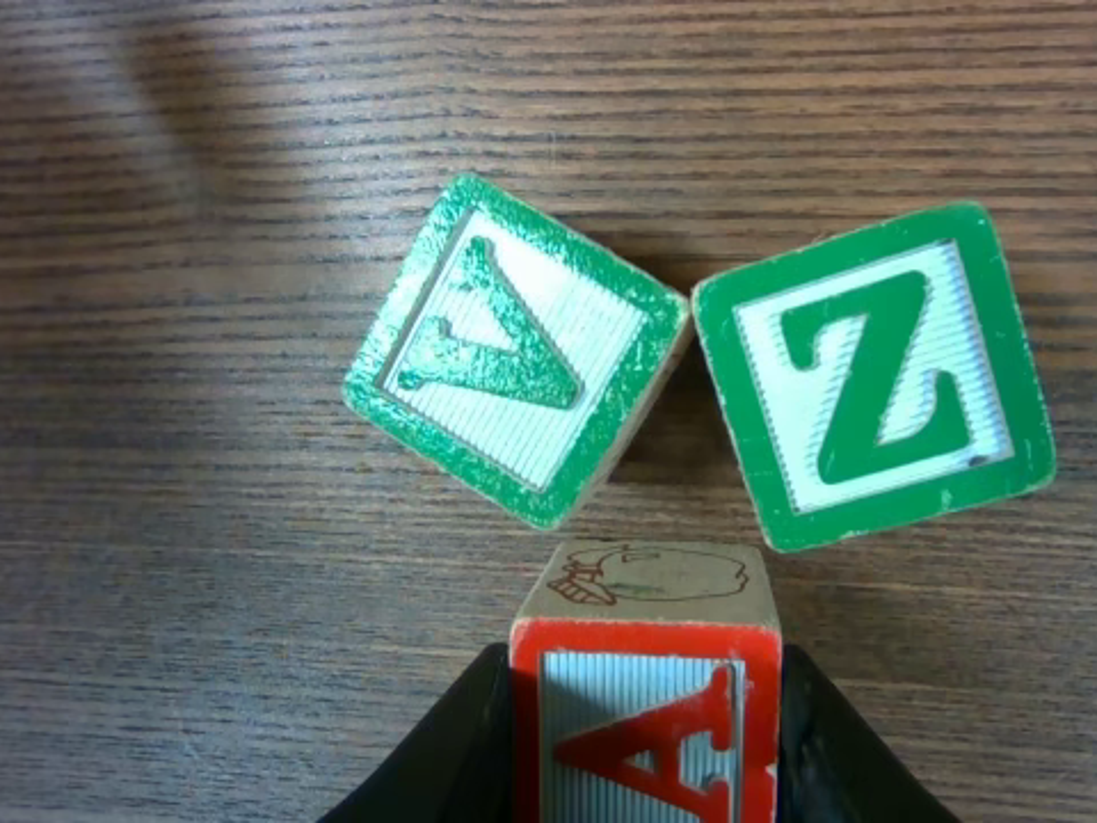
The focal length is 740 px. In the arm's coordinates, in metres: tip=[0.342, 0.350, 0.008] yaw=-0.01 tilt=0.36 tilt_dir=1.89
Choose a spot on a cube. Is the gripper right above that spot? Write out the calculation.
Cube: pixel (865, 328)
Going straight down, the gripper lands at: (645, 681)
Error right in the picture ≈ 0.025 m
Error up in the picture ≈ 0.045 m
Picture right, in the arm's axes = (cos(yaw), sin(yaw)) = (cos(-0.01), sin(-0.01)) = (1.000, -0.010)
Picture up, in the arm's axes = (-sin(yaw), cos(yaw)) = (0.010, 1.000)
Move = error right × picture right + error up × picture up = 0.025 × (1.000, -0.010) + 0.045 × (0.010, 1.000) = (0.025, 0.045) m
New position = tip + move = (0.342, 0.350) + (0.025, 0.045) = (0.367, 0.395) m
Length of the move = √(0.025² + 0.045²) = 0.051 m
Lined up (within 0.02 m)? 0.051 ≥ 0.02, so no
